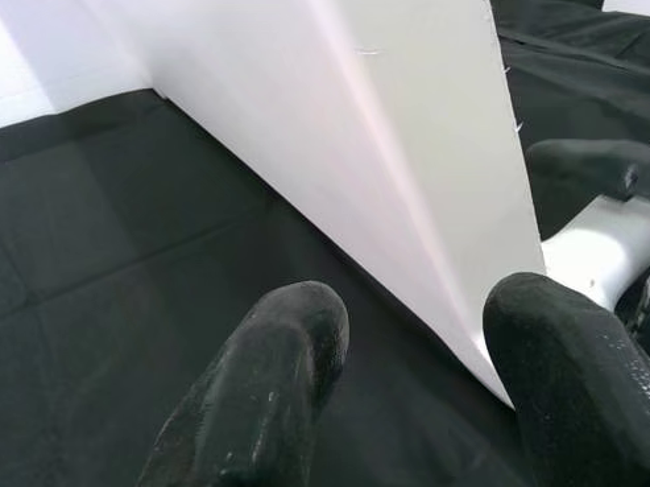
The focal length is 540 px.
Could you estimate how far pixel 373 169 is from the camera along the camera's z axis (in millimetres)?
159

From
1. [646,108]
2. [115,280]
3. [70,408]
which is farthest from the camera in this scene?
[646,108]

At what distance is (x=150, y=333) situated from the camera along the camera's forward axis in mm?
277

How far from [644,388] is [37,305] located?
1.032 feet

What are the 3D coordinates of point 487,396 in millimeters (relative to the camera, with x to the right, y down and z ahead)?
(70, 66, 224)

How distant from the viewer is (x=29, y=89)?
0.530 m

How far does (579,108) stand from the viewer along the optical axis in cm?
44.3

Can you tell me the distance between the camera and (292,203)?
345 millimetres

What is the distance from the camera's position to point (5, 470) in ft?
0.734

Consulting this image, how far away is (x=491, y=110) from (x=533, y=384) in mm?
85

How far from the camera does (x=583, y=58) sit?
1.709 ft

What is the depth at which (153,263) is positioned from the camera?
1.065 ft

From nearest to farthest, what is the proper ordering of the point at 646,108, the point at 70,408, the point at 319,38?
the point at 319,38, the point at 70,408, the point at 646,108

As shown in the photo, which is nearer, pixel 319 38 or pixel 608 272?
pixel 319 38

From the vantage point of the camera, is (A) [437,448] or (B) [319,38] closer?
(B) [319,38]

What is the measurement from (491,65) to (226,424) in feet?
0.364

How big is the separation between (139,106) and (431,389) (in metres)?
0.407

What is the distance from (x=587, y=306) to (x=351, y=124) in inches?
3.66

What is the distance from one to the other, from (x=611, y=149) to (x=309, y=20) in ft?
0.425

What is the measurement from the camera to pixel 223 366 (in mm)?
69

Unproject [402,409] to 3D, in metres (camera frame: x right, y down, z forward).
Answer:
(0.033, 0.071, 0.224)

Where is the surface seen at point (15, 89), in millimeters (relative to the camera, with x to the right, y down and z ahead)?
(-284, -142, 526)

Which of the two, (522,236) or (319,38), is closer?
(319,38)
